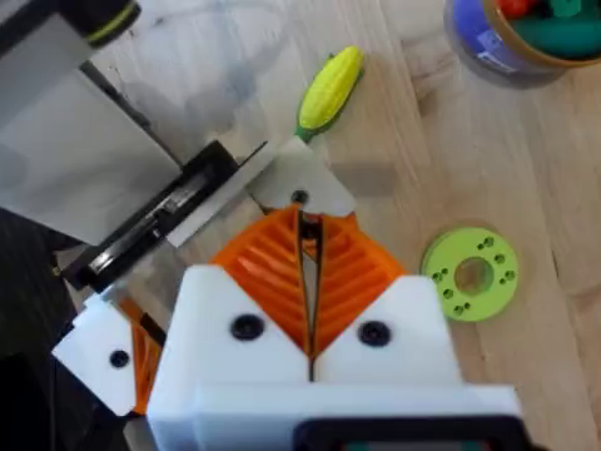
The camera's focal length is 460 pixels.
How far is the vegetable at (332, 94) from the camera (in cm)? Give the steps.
Real size ≈ 3.4 cm
Endpoints: (312, 81), (346, 103)
Size in pixels = √((346 - 312)² + (103 - 81)²) = 40 px
Distance from the camera = focal length × real size / size in pixels = 460 × 3.4 / 40 = 39.1 cm
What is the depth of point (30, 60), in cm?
13.0
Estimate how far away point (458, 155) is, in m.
0.44
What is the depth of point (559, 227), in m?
0.45
